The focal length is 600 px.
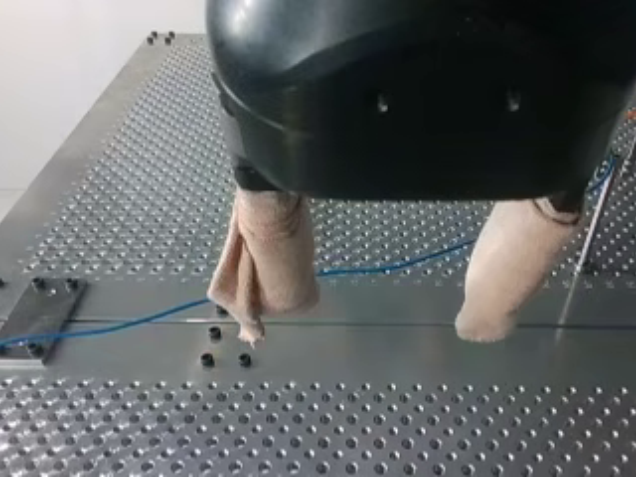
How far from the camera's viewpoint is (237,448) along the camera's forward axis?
42.9 cm

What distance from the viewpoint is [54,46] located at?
5.221ft

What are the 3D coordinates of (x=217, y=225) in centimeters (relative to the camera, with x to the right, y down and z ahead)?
(-10.5, -1.3, 64.4)

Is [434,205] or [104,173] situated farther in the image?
[104,173]

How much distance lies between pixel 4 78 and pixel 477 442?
1.640 metres

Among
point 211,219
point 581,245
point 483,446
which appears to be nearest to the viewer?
point 483,446

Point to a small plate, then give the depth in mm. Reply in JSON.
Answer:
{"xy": [34, 317], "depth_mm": 538}

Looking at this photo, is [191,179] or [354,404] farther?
[191,179]

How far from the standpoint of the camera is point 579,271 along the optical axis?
565mm

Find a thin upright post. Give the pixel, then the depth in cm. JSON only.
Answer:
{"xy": [593, 231], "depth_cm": 54.2}

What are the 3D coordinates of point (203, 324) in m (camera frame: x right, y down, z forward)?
(-0.098, 0.075, 0.528)

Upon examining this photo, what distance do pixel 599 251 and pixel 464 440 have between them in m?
0.273

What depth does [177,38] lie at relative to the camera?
1094 millimetres

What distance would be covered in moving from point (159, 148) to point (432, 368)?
1.542 ft

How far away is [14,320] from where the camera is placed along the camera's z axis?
533mm

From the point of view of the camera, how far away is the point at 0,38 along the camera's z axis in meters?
1.584

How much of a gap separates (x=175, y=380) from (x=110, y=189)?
0.305m

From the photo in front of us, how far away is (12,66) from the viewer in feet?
5.355

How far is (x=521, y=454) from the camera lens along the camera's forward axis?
0.414m
